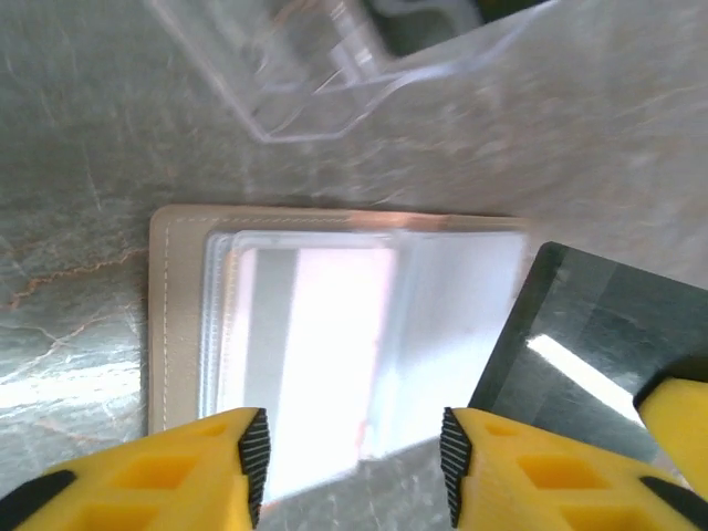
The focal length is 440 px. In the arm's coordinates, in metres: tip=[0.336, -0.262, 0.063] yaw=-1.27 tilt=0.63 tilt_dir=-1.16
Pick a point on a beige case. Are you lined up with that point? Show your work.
Beige case: at (178, 321)
Where the gripper would land if lowered vertically: (263, 338)
Error right in the image ≈ -0.021 m
Error up in the image ≈ 0.010 m
Image right, in the arm's axes = (cos(yaw), sin(yaw)) = (cos(-1.27), sin(-1.27)) = (0.296, -0.955)
Image up, in the arm's axes = (-sin(yaw), cos(yaw)) = (0.955, 0.296)
Move = error right × image right + error up × image up = -0.021 × (0.296, -0.955) + 0.010 × (0.955, 0.296) = (0.003, 0.023) m
Goal = tip + move = (0.336, -0.262) + (0.003, 0.023) = (0.339, -0.239) m
Distance to move = √(0.003² + 0.023²) = 0.023 m
Lined up (within 0.02 m)? 0.023 ≥ 0.02, so no
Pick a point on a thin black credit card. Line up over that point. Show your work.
Thin black credit card: at (575, 344)
Where the gripper would land if lowered vertically: (263, 338)
Error right in the image ≈ 0.069 m
Error up in the image ≈ 0.000 m
Image right, in the arm's axes = (cos(yaw), sin(yaw)) = (cos(-1.27), sin(-1.27)) = (0.296, -0.955)
Image up, in the arm's axes = (-sin(yaw), cos(yaw)) = (0.955, 0.296)
Move = error right × image right + error up × image up = 0.069 × (0.296, -0.955) + 0.000 × (0.955, 0.296) = (0.020, -0.066) m
Goal = tip + move = (0.336, -0.262) + (0.020, -0.066) = (0.356, -0.328) m
Distance to move = √(0.020² + (-0.066)²) = 0.069 m
Lined up to begin with (within 0.02 m)? 0.069 ≥ 0.02, so no
